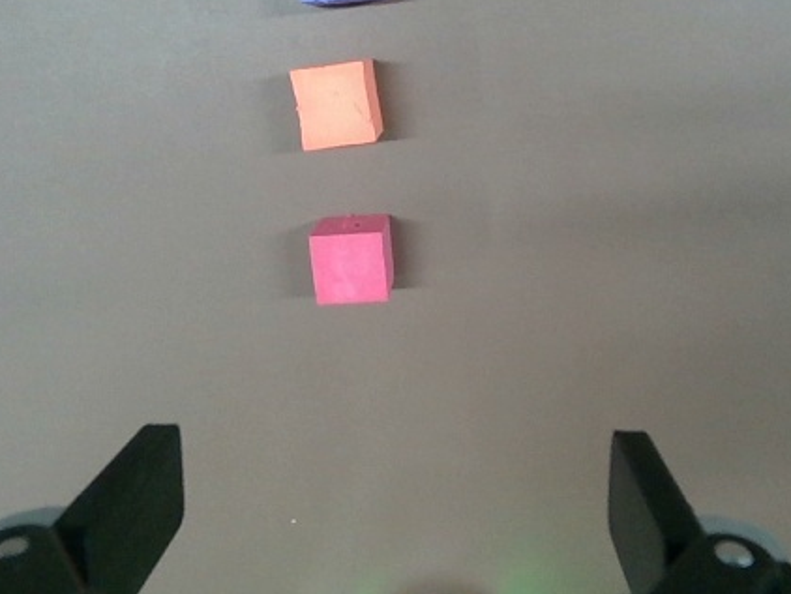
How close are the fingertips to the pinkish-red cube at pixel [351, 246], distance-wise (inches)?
17.0 in
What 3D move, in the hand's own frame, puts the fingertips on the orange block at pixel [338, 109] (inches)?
left by 2.8 in / up by 3.7 in / forward by 16.0 in
